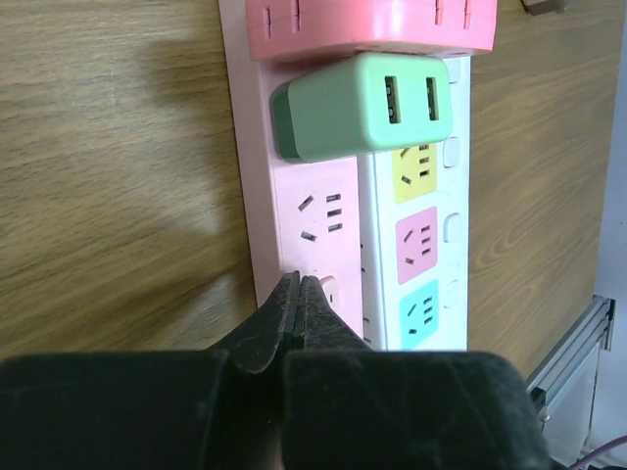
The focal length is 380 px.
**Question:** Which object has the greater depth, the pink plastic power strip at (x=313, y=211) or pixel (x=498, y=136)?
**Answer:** pixel (x=498, y=136)

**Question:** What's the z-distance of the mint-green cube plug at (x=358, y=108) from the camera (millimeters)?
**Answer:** The mint-green cube plug at (x=358, y=108) sits about 100 millimeters away.

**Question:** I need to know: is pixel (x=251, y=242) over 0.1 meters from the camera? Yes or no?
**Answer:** Yes.

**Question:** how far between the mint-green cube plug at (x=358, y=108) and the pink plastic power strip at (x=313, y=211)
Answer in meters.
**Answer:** About 0.058 meters, straight-line.

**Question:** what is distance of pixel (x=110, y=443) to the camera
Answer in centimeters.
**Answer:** About 3.0 centimeters.

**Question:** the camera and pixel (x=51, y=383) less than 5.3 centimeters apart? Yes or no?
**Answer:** Yes.

